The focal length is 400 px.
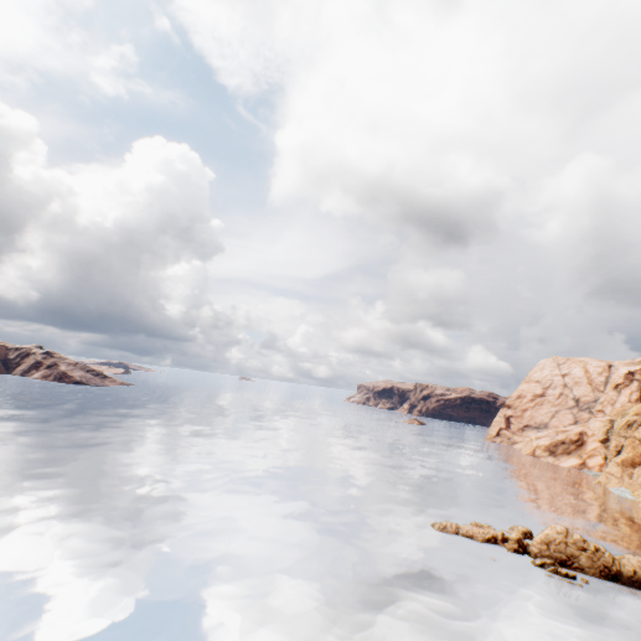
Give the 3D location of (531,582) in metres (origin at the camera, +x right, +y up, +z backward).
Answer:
(14.35, -18.00, -26.97)

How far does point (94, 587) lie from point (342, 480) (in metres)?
32.0

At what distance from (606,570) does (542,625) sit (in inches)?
449

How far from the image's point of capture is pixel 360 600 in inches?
857

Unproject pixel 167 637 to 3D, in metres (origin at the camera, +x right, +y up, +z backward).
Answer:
(-6.65, -13.88, -16.76)

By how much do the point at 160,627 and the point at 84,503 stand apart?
16932 mm

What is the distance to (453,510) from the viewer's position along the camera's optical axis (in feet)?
136

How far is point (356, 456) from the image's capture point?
64.0 m

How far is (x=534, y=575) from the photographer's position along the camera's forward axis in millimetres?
28044

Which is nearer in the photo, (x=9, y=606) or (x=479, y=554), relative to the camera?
(x=9, y=606)

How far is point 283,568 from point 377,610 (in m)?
6.26

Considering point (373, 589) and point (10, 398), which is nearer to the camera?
point (373, 589)

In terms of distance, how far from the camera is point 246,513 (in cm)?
3247

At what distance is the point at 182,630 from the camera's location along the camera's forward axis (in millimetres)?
17348

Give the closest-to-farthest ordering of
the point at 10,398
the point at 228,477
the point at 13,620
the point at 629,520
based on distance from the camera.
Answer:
the point at 13,620 → the point at 228,477 → the point at 629,520 → the point at 10,398

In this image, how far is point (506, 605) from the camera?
76.8ft

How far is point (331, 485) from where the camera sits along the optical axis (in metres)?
44.9

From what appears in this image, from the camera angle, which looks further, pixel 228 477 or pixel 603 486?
pixel 603 486

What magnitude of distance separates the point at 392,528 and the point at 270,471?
1827cm

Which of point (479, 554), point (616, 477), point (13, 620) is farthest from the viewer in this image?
point (616, 477)

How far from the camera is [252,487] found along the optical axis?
3984 cm

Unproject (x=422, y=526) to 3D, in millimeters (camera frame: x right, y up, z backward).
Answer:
(9042, -18587, -35249)

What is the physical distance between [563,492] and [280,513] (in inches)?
1798
